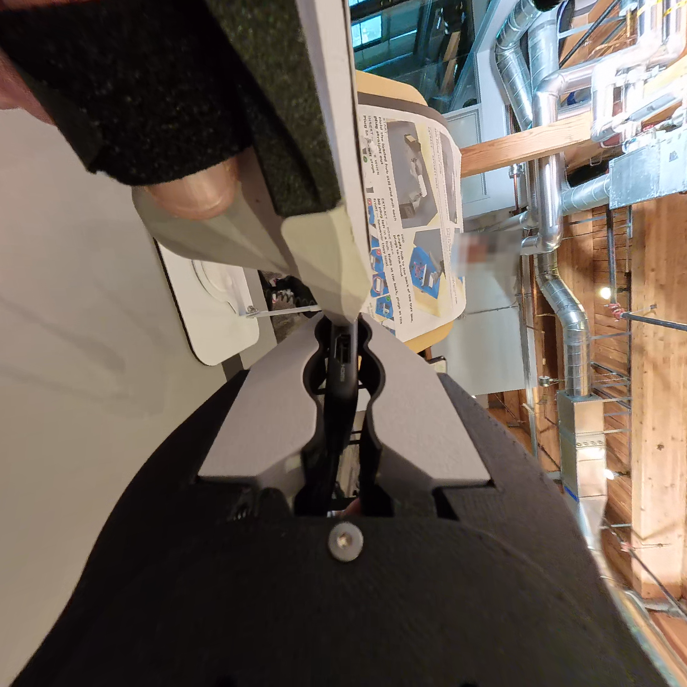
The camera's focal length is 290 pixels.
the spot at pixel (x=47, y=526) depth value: 0.17 metres.
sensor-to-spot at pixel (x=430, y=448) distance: 0.07 metres.
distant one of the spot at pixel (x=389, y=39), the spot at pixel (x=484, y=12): The spot at pixel (x=389, y=39).
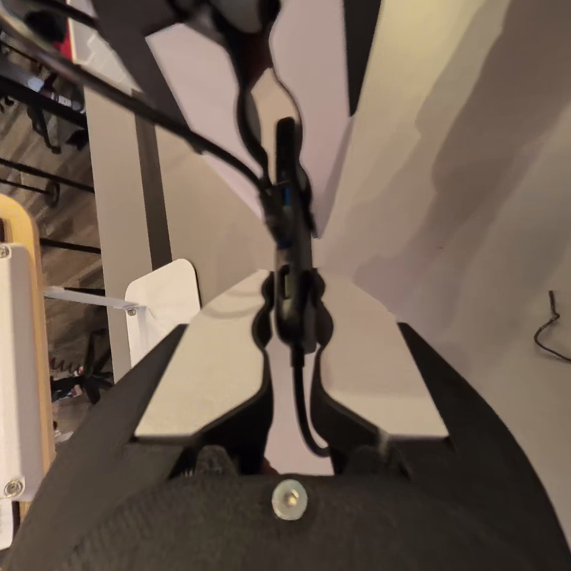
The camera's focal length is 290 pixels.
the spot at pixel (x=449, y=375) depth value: 0.07 metres.
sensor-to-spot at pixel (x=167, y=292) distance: 0.41 metres.
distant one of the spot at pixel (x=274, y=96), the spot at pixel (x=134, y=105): The spot at pixel (x=274, y=96).
